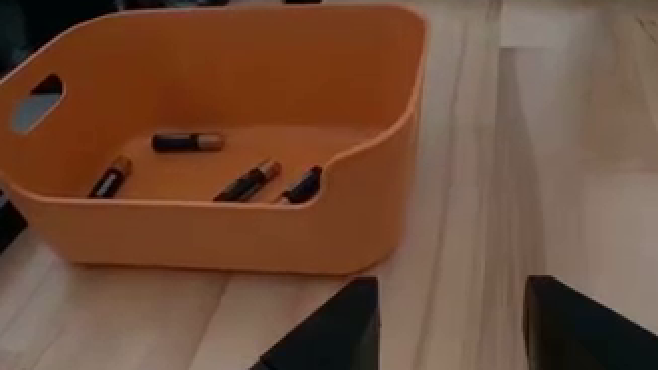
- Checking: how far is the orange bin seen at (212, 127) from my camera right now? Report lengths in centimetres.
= 41.4
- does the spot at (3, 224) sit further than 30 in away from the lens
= no
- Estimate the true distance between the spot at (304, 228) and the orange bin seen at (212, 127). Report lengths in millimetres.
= 161
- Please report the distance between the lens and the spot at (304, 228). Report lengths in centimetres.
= 27.4
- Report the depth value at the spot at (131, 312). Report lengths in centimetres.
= 30.1
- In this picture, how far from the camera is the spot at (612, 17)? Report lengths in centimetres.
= 48.1
